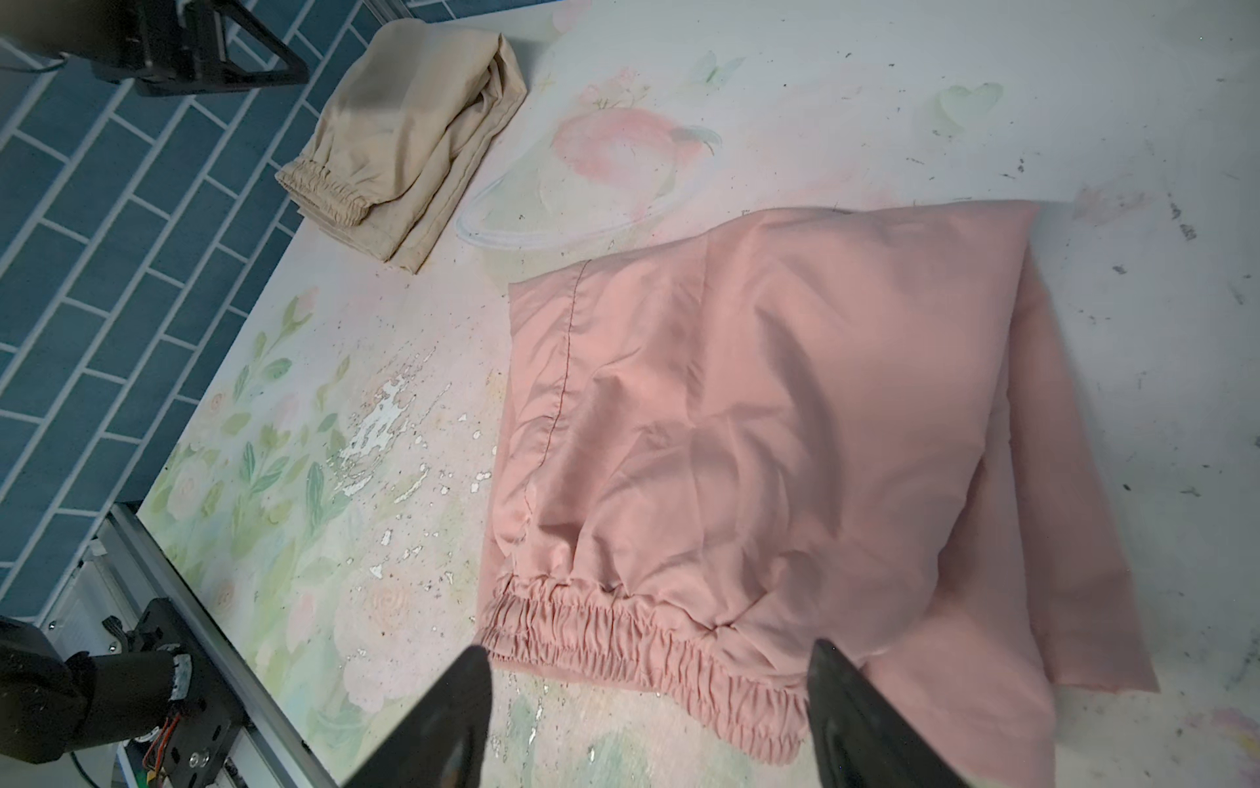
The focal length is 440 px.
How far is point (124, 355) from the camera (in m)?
0.53
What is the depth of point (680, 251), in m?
0.28
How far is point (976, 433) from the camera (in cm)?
19.6
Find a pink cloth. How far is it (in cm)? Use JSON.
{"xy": [794, 450], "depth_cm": 21.4}
